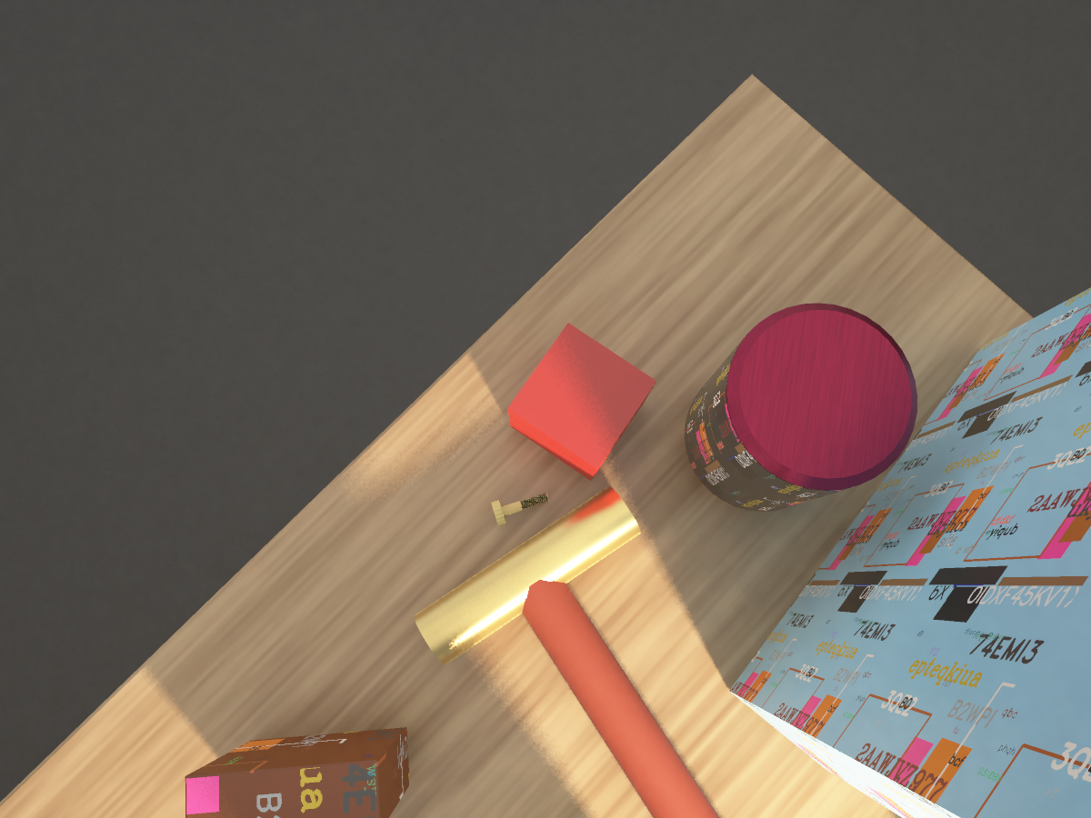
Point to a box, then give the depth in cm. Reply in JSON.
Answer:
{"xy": [305, 777], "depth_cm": 34.6}

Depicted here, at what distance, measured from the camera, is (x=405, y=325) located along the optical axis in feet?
4.678

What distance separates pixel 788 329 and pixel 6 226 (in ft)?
4.837

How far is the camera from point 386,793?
363mm

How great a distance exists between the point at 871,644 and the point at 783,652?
0.090m

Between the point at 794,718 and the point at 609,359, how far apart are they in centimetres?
17.0

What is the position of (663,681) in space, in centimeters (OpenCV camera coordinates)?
(5.6, 13.0, 43.4)

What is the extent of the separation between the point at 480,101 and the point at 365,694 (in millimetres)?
1246

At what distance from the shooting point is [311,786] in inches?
13.60

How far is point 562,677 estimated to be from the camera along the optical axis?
1.423ft

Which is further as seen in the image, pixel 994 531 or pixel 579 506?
pixel 579 506

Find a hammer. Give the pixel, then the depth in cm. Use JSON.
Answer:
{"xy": [572, 643], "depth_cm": 41.2}

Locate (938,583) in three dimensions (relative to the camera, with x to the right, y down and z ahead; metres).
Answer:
(0.129, 0.057, 0.299)

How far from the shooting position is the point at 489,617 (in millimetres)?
415

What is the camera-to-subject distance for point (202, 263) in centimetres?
144.2

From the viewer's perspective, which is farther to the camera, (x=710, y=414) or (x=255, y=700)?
(x=255, y=700)

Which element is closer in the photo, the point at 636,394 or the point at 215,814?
the point at 215,814

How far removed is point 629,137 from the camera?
149.0cm

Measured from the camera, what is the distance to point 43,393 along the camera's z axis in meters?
1.400
